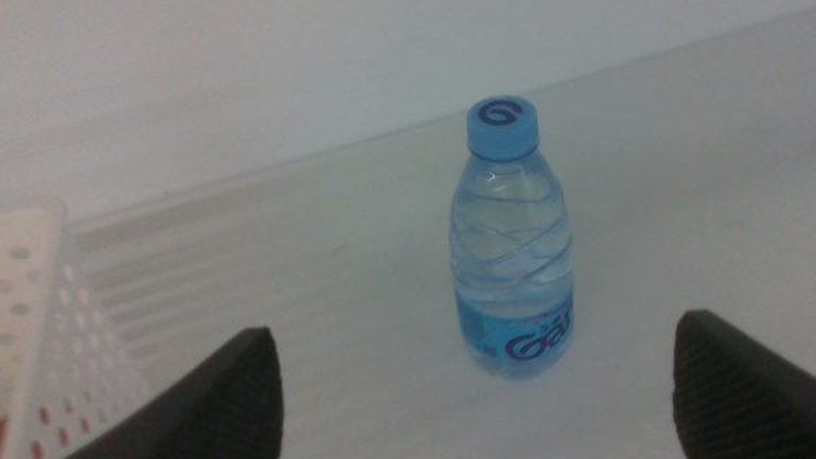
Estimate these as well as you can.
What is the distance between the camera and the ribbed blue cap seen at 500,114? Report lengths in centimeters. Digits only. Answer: 29.1
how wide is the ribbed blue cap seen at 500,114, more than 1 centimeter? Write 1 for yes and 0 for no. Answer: 1
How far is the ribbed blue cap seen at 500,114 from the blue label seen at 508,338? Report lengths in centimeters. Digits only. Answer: 12.4
